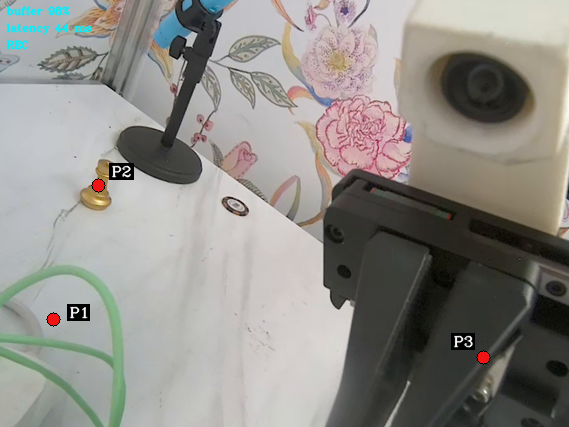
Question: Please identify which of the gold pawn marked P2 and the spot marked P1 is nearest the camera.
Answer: spot marked P1

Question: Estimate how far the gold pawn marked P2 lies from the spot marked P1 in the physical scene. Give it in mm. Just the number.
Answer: 163

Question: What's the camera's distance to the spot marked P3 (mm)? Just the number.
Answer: 101

